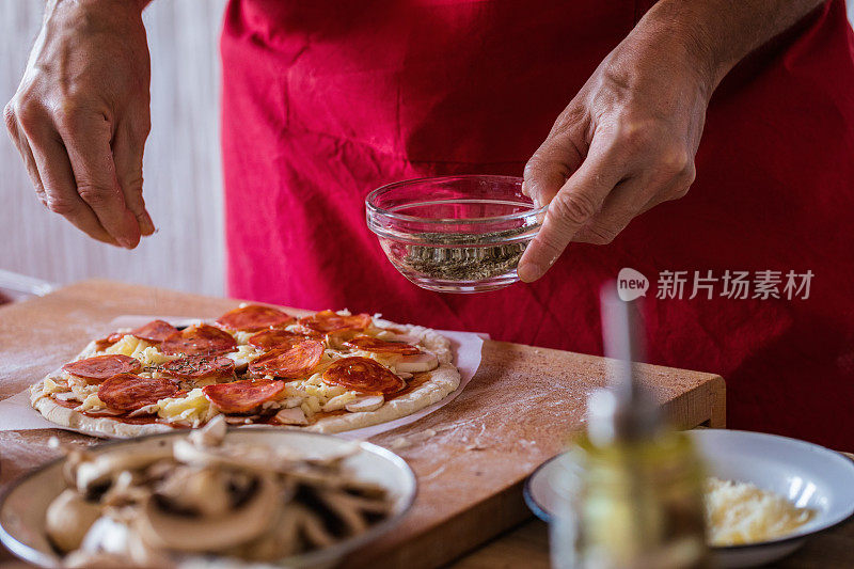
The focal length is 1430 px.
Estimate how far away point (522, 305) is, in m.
1.145
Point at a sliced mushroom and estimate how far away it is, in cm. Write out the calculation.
Position in the image: (211, 526)
Endpoints: (141, 536), (277, 509)
Span in pixels = sqrt((277 - 141)^2 + (536 - 509)^2) = 139 px
True span: about 6.0 cm
Depth = focal length * true span / span in pixels = 1430 * 6.0 / 139 = 61.7 cm
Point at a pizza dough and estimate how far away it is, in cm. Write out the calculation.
Position in the image: (261, 385)
Endpoints: (30, 389), (449, 360)
Span in pixels = sqrt((449 - 30)^2 + (389 - 360)^2) = 420 px
True span: about 28.6 cm
Depth = focal length * true span / span in pixels = 1430 * 28.6 / 420 = 97.4 cm
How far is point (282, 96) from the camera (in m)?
1.217
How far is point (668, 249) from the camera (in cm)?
109.2
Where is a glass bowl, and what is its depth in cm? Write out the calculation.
Position in the image: (455, 231)
Endpoints: (367, 224), (536, 233)
Span in pixels = sqrt((536 - 367)^2 + (233 - 224)^2) = 169 px
True span: about 11.1 cm
Depth = focal length * true span / span in pixels = 1430 * 11.1 / 169 = 93.9 cm
